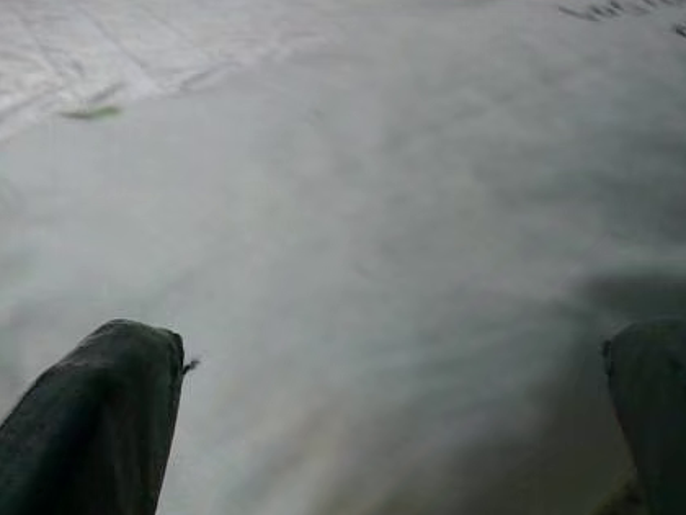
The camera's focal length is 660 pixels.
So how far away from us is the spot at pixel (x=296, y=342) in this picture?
0.178 metres
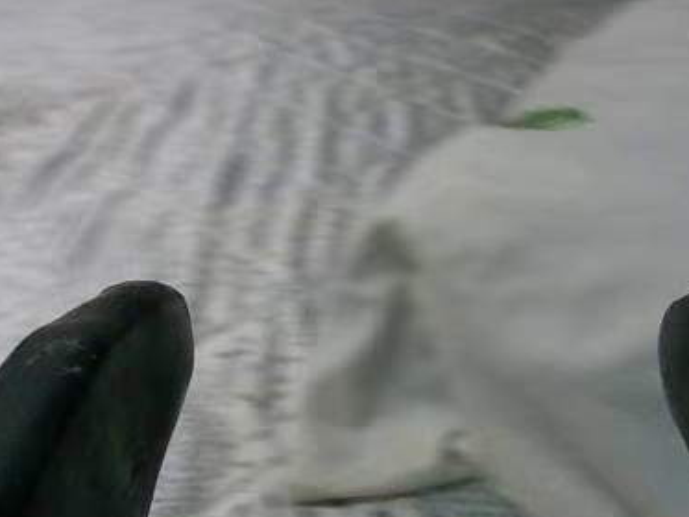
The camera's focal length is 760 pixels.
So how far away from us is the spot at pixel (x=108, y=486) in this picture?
0.075 metres
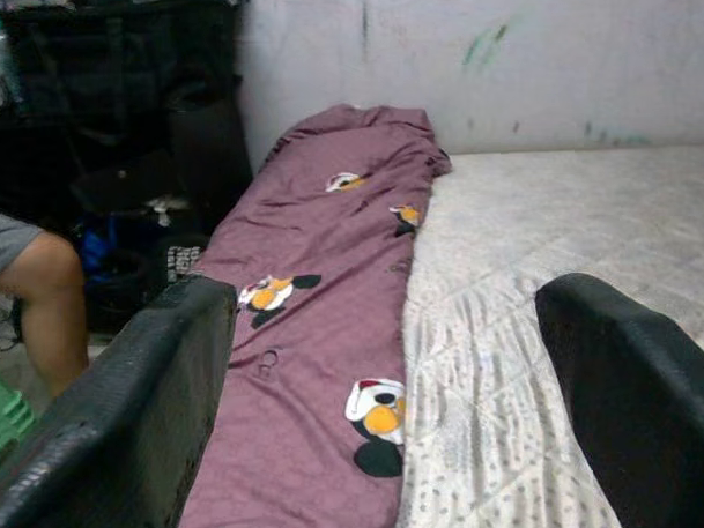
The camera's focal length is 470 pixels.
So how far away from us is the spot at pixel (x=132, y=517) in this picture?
0.061 metres
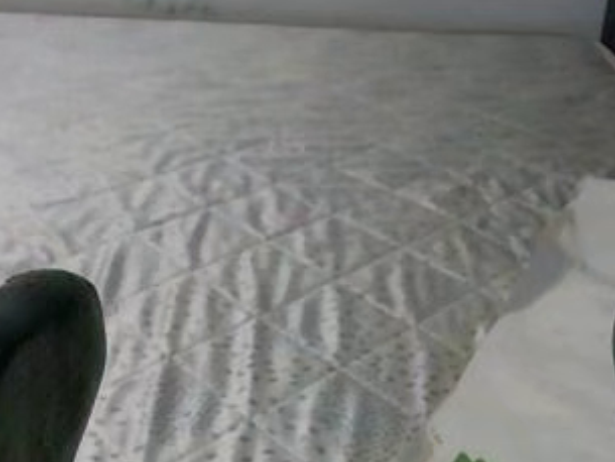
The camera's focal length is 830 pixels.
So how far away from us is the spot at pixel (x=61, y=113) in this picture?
1.072 metres
